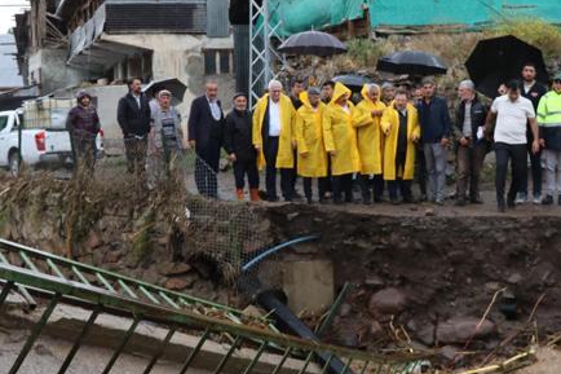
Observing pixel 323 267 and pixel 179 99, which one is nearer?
pixel 323 267

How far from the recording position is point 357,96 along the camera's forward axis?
42.7 feet

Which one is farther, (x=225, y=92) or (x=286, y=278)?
(x=225, y=92)

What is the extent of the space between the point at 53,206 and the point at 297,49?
456 centimetres

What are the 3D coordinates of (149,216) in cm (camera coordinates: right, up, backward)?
(-162, -37, -1047)

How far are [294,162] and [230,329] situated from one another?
5656mm

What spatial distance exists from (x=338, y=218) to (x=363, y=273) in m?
0.71

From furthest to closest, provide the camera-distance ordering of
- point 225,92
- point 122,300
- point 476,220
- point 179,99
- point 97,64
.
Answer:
point 97,64 > point 225,92 > point 179,99 > point 476,220 > point 122,300

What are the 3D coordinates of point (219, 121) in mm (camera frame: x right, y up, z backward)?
(-805, 867, -11062)

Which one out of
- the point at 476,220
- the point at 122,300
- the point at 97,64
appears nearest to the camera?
the point at 122,300

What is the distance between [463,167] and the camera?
1066cm

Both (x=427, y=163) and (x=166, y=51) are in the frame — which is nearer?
(x=427, y=163)

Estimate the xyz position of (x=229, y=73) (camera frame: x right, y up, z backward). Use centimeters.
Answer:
(-153, 343, -2533)

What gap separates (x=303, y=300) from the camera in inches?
384

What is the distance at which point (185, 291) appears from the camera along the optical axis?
10.0 metres

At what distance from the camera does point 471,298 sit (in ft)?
30.8

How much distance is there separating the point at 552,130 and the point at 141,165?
515 cm

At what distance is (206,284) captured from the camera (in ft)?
32.7

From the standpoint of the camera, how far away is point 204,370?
20.9ft

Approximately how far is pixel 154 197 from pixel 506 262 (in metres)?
4.32

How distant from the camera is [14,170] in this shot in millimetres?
14378

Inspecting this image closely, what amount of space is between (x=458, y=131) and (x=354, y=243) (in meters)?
2.70

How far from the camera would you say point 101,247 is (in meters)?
11.2
